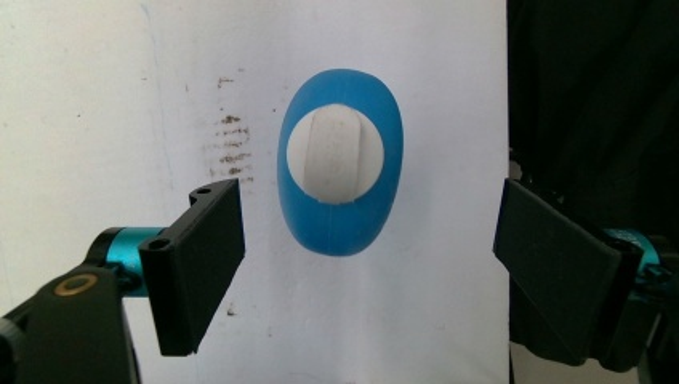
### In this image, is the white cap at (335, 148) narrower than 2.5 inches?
Yes

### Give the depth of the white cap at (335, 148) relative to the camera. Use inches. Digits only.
4.3

